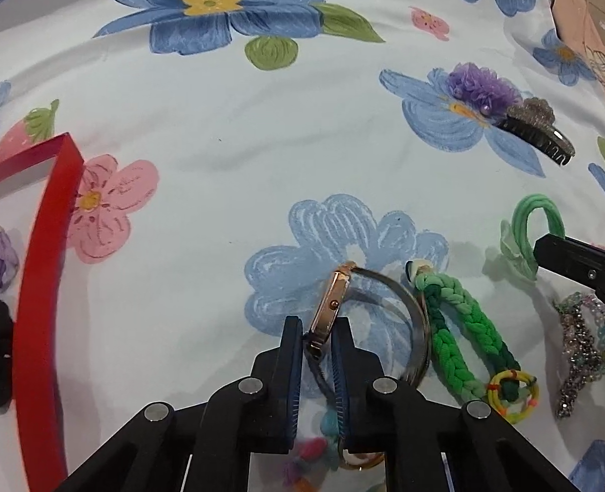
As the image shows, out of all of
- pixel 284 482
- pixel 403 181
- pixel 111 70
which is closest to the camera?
pixel 284 482

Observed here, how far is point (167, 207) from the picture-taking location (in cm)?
15.4

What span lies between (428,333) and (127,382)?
0.454 feet

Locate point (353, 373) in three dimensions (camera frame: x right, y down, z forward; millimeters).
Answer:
(15, 38, 85)

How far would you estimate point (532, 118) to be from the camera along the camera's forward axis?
0.22 m

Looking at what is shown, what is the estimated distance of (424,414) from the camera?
6.5cm

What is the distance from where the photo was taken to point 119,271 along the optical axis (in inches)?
5.32

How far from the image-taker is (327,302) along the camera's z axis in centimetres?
12.2

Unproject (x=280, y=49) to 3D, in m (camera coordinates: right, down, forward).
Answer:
(-0.022, -0.178, 0.240)

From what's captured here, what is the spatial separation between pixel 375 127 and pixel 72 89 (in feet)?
0.87

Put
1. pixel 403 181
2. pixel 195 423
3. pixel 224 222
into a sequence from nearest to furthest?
pixel 195 423
pixel 224 222
pixel 403 181

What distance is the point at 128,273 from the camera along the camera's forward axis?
0.14m

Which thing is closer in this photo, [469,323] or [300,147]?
[469,323]

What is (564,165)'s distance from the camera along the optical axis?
22.6 centimetres

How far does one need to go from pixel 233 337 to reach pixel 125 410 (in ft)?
0.20

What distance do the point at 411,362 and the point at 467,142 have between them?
0.17m

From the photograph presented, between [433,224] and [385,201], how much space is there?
31mm

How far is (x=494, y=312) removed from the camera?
142 millimetres

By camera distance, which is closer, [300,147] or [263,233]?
[263,233]

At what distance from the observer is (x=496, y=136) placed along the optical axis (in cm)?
20.7

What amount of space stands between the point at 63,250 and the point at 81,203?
0.03 metres

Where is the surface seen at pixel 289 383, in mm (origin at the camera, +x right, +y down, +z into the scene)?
(-4, 39, 82)

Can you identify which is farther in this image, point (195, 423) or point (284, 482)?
point (284, 482)
